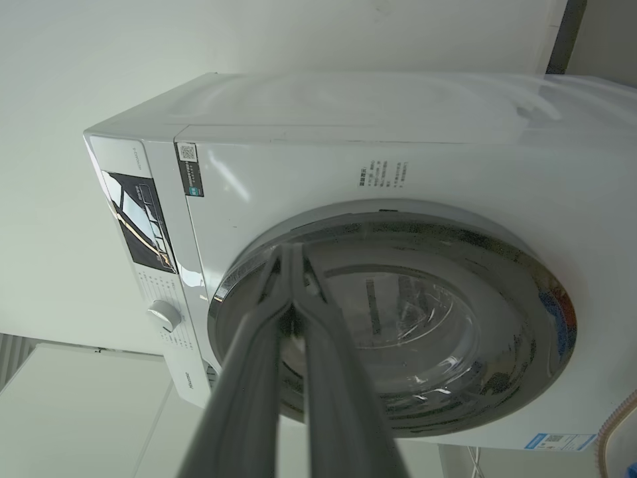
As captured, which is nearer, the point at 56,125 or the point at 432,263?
the point at 432,263

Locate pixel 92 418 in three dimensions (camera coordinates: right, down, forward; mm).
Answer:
(-966, 772, 1300)

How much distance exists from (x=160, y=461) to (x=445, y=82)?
1.51 m

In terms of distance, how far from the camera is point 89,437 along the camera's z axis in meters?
1.23

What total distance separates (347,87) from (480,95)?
222 millimetres

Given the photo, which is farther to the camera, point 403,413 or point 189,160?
point 403,413

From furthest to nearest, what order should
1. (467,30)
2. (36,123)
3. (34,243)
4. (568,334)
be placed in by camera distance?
(34,243)
(36,123)
(467,30)
(568,334)

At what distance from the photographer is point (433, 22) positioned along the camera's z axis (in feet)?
2.55

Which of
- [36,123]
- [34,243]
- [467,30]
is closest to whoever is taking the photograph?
[467,30]

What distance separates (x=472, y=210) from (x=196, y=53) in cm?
81.4

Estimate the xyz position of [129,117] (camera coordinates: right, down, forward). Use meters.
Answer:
(-0.257, -0.165, 0.418)

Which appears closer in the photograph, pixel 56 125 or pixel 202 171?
pixel 202 171

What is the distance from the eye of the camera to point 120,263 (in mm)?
1270

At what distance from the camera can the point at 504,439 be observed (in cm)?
65.3

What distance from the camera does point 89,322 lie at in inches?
60.09

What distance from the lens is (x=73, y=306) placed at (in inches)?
57.75

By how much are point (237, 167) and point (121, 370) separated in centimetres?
163.3

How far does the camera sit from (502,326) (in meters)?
0.44

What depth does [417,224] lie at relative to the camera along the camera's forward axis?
13.15 inches

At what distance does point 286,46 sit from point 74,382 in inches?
67.74

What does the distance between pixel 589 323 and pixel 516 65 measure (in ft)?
2.17

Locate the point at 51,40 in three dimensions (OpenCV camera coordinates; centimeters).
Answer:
(-74.4, -55.5, 81.8)

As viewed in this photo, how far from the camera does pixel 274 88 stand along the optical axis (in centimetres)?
60.8
